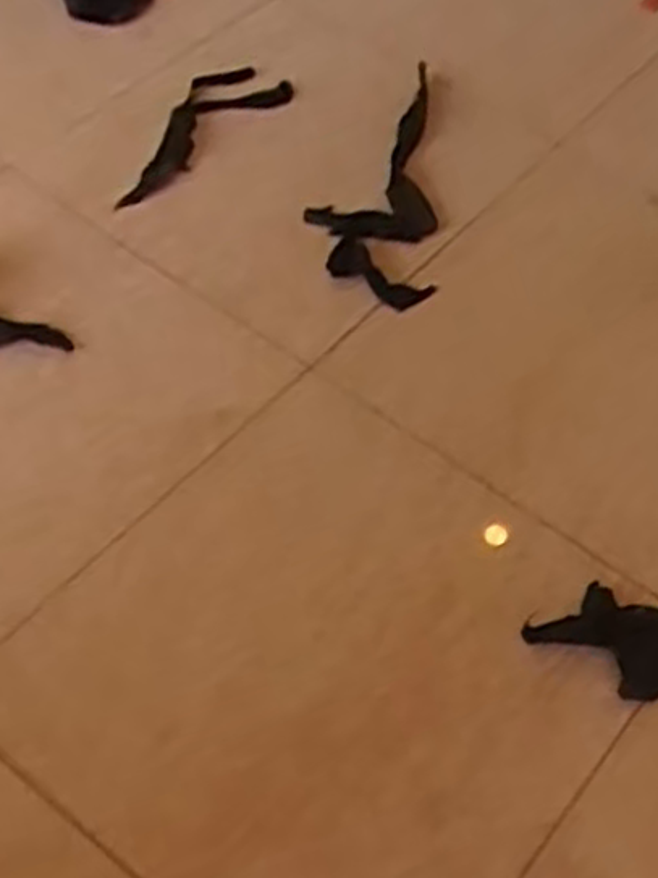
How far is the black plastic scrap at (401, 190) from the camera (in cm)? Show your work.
Opposite edges: (419, 63), (433, 294)
True span ≈ 16.4 cm
Apparent span = sqrt((433 - 419)^2 + (294 - 63)^2) = 231 px
Focal length ≈ 1070 px
Depth = focal length * true span / apparent span = 1070 * 16.4 / 231 = 76.0 cm
